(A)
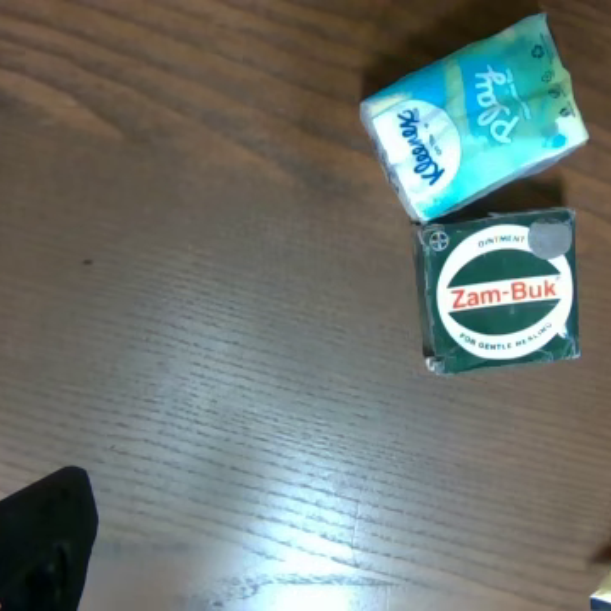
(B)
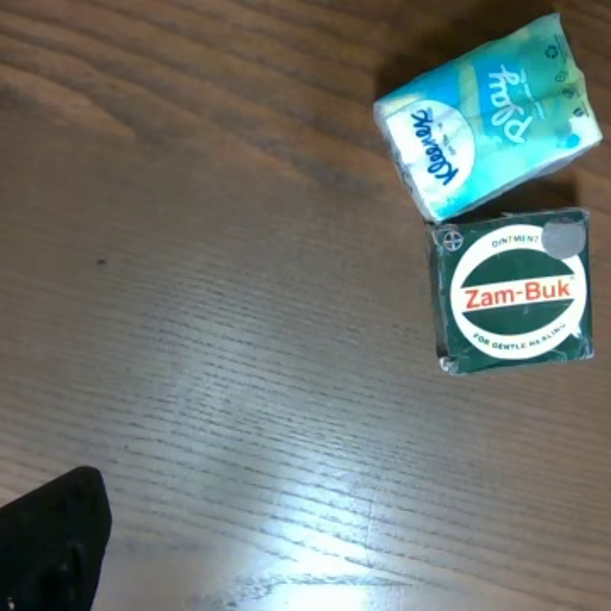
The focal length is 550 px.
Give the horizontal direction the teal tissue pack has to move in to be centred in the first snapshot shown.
left
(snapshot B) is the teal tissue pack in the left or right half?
right
